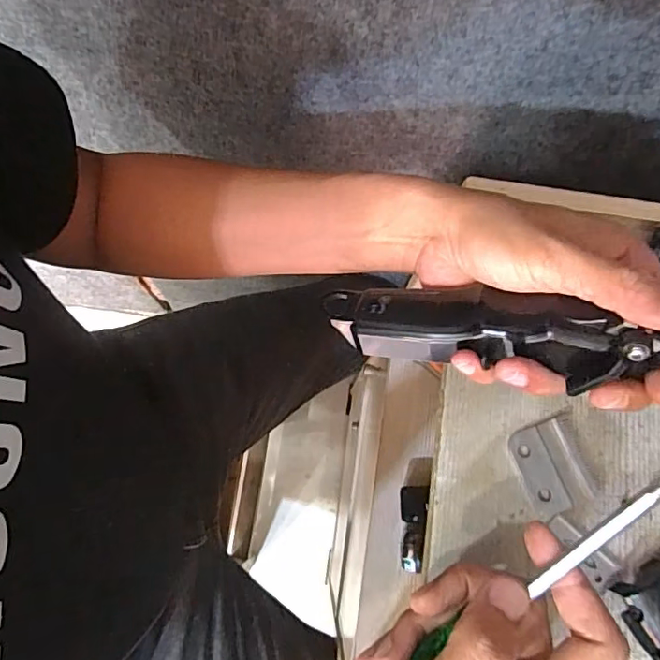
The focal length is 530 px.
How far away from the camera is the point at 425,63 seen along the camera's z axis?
369mm

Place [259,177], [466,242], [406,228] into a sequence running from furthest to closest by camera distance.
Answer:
[259,177], [406,228], [466,242]

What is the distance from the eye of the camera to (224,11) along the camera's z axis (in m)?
0.344

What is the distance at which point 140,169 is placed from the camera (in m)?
0.360

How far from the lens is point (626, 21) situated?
321 mm

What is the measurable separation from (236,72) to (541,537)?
1.196ft

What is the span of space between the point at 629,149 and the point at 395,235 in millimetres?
257

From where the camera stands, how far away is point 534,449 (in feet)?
0.975

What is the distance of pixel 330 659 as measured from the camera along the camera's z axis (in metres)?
0.625

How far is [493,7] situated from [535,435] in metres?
0.251

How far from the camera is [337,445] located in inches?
44.77

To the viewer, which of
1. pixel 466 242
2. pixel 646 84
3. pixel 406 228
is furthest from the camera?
pixel 646 84

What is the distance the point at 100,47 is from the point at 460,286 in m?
0.324

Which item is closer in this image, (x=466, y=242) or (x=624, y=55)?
(x=466, y=242)

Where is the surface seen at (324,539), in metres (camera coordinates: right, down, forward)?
(-0.014, 0.418, 1.073)

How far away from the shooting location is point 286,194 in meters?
0.322

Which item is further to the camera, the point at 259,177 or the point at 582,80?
the point at 582,80

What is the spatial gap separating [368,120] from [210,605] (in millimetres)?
497

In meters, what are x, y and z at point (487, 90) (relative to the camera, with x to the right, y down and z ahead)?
(0.112, -0.172, 0.386)

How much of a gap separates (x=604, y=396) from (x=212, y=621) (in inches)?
18.75

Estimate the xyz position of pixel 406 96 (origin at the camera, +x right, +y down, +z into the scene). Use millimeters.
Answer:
(57, -177, 404)

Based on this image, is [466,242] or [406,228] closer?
[466,242]

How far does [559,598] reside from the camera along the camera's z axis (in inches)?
8.78
